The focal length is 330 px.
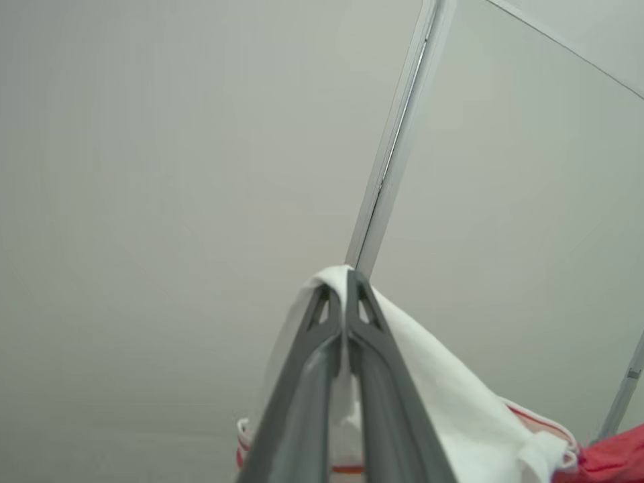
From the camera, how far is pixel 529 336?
0.837 metres

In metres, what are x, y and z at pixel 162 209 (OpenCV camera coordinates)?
(-0.292, -0.057, 0.626)

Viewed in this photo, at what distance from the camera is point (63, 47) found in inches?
21.86

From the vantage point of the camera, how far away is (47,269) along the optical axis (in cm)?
60.1

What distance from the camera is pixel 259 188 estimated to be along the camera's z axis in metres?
0.655

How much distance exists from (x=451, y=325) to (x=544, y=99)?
58.4cm

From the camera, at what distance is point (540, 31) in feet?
2.334

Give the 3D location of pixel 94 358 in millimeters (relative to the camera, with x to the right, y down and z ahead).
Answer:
(-434, 224, 640)

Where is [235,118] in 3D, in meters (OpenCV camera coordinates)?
(-0.159, -0.226, 0.628)

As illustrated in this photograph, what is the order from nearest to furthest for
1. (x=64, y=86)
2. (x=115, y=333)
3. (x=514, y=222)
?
(x=64, y=86) < (x=115, y=333) < (x=514, y=222)

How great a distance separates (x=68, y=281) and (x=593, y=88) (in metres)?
1.225

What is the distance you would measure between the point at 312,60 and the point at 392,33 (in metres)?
0.173

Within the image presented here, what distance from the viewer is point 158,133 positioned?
0.606m

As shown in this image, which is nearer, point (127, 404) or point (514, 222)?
point (127, 404)

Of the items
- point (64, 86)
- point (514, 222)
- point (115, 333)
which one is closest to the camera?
point (64, 86)

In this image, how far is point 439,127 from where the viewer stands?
0.704 metres

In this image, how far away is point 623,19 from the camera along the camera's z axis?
73.7 centimetres

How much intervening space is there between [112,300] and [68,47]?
43.2 centimetres

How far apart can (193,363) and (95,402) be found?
0.197 metres

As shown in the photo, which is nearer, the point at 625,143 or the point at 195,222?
the point at 195,222

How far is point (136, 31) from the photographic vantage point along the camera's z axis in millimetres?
573

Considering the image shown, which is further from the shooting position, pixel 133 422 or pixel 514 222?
pixel 514 222

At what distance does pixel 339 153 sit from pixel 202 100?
26.6cm
